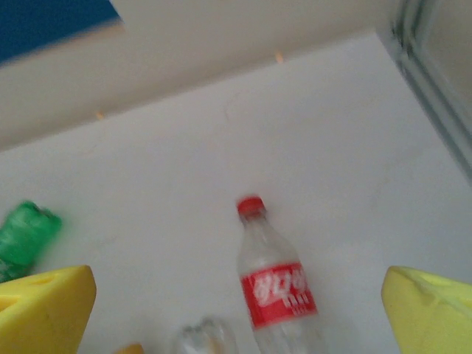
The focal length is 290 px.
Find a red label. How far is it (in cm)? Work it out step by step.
Pixel: (277, 294)
Endpoints: (246, 303), (307, 286)
Span in pixels = sqrt((307 - 246)^2 + (303 - 286)^2) = 63 px
True span ≈ 5.7 cm
Distance = focal length * true span / span in pixels = 290 * 5.7 / 63 = 26.2 cm
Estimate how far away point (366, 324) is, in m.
0.271
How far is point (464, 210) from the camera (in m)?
0.292
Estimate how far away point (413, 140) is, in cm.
33.8
